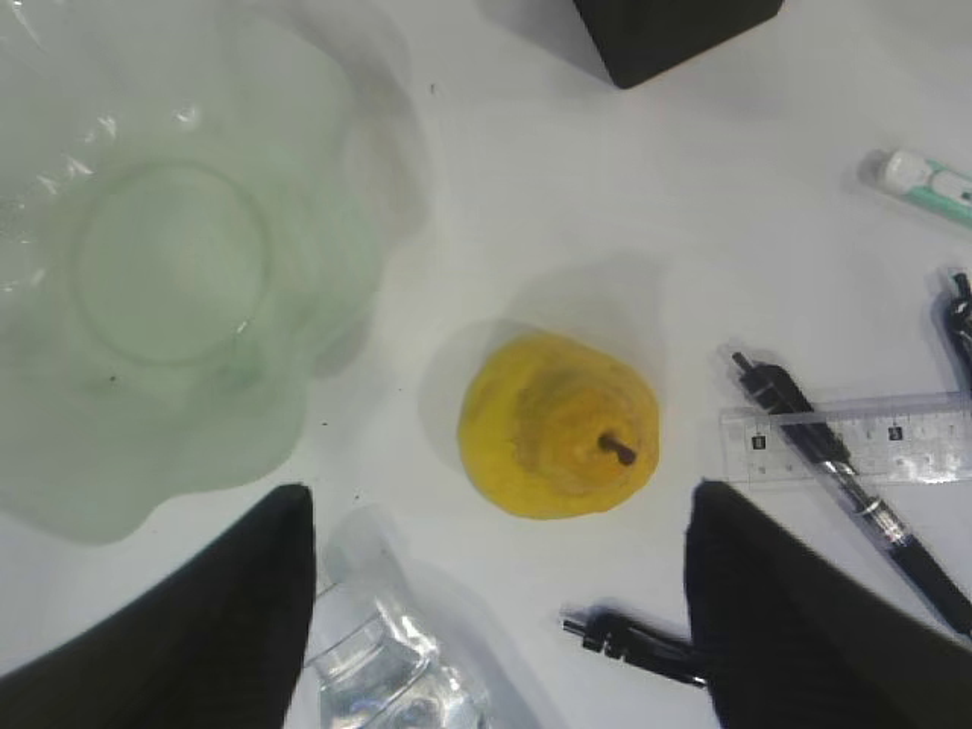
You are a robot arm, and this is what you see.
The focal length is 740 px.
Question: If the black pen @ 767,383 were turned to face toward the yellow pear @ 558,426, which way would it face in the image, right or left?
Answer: left

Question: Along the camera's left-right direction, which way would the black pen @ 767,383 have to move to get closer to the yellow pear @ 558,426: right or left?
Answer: left

